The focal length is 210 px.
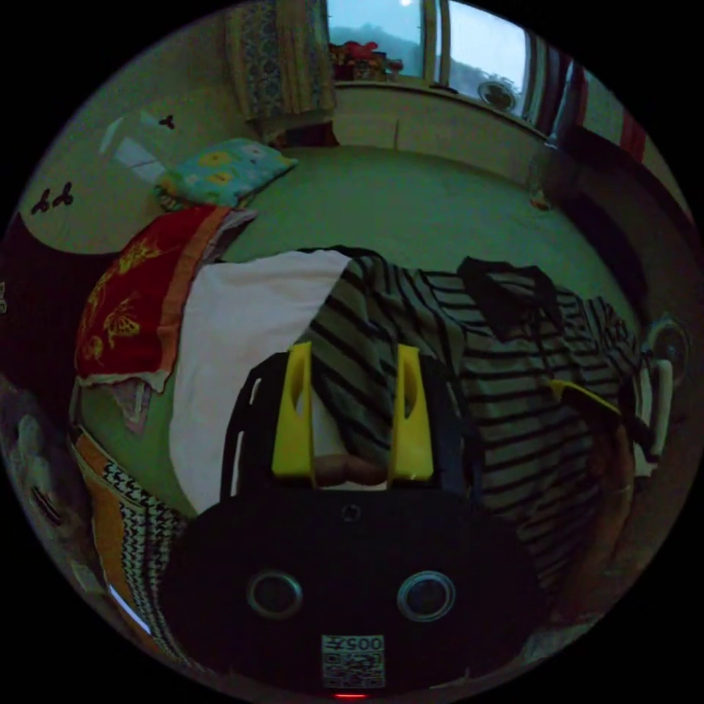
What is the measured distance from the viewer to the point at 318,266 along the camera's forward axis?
1.133 ft

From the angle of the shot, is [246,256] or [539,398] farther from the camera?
[246,256]

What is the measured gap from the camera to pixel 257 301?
308mm

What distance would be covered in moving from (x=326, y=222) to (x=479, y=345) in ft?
1.93

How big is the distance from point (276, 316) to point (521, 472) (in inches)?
21.99

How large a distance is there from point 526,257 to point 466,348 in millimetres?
559

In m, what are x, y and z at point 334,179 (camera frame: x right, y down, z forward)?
(-0.098, -0.848, 0.751)

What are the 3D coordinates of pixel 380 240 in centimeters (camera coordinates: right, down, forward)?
(7.2, -34.5, 54.2)

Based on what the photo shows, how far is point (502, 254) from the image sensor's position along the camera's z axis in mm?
543

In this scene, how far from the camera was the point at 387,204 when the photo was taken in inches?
25.11

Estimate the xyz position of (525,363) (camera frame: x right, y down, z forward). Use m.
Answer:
(0.394, 0.009, 0.384)

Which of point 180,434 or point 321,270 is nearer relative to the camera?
point 180,434

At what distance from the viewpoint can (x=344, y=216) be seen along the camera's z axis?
0.60 meters

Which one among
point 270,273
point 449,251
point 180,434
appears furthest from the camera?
point 449,251

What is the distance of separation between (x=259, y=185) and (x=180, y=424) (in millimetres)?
1030

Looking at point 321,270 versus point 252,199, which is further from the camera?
point 252,199

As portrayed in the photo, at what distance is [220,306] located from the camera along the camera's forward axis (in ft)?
0.96

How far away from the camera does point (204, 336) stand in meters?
0.28

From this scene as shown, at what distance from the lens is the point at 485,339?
402 millimetres

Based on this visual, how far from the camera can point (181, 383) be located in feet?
0.84

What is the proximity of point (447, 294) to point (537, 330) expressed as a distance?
28.4 centimetres

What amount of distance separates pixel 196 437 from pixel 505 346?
61.7 cm

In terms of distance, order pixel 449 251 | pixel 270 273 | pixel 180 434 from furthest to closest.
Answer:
pixel 449 251
pixel 270 273
pixel 180 434
